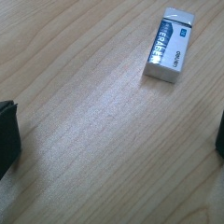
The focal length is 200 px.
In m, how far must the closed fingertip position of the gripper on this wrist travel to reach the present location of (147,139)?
0.021

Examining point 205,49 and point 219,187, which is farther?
point 205,49

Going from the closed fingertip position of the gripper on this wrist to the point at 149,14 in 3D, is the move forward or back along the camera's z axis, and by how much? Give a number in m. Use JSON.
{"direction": "forward", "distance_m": 0.019}

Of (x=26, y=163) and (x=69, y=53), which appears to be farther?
(x=69, y=53)

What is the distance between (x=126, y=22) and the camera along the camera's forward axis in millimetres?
127

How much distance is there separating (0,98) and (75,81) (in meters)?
0.040

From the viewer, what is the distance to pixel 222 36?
126 millimetres

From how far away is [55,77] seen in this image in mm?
109

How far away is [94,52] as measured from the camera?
11.7 centimetres

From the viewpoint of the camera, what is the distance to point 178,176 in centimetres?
9.2

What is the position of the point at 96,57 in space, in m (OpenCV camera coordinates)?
(-0.009, -0.031, 0.116)

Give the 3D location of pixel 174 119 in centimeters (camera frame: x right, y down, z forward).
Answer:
(3.1, 0.4, 10.3)

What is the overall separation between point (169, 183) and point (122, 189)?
0.021 metres

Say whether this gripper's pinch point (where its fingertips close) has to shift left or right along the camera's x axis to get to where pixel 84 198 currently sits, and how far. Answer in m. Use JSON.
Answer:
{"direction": "left", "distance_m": 0.018}

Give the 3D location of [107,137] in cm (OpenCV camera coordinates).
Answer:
(-0.2, 1.2, 9.8)

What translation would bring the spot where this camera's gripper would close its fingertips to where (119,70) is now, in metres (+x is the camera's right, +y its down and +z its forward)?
(-0.002, -0.025, 0.001)

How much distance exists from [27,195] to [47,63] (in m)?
0.069

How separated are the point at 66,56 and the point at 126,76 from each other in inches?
1.43

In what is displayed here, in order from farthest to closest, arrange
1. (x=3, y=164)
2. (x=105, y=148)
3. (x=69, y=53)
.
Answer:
1. (x=69, y=53)
2. (x=105, y=148)
3. (x=3, y=164)

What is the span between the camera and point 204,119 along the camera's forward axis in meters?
0.104

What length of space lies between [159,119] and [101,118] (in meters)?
0.029

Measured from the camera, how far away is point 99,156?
9.4 cm

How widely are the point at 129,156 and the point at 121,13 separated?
0.091 metres

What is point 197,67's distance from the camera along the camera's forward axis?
0.380ft

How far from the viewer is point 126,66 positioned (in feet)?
0.374

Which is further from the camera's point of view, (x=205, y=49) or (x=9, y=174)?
(x=205, y=49)

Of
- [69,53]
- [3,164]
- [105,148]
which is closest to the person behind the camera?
[3,164]
